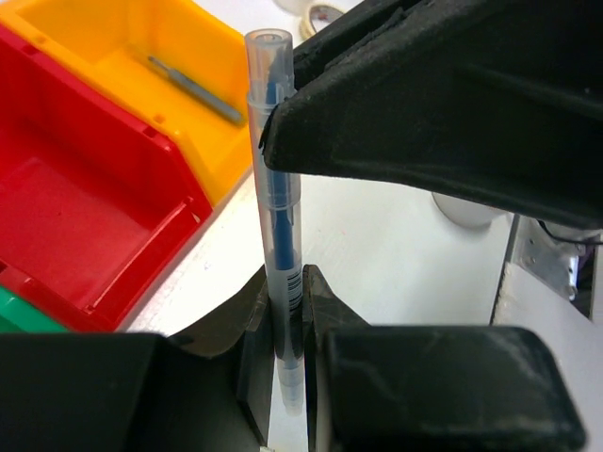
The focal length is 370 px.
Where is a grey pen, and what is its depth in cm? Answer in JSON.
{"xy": [189, 85], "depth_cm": 34.0}
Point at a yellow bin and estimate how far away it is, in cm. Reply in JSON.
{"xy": [104, 40], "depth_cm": 31.3}
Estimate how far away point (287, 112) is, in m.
0.06
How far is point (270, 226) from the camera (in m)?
0.09
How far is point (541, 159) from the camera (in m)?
0.08
